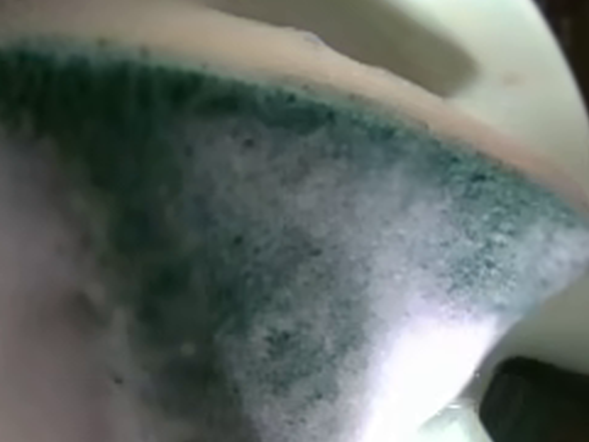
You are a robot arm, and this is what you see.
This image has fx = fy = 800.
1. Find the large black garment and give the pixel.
Large black garment not visible
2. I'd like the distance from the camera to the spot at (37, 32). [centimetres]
7.9 cm
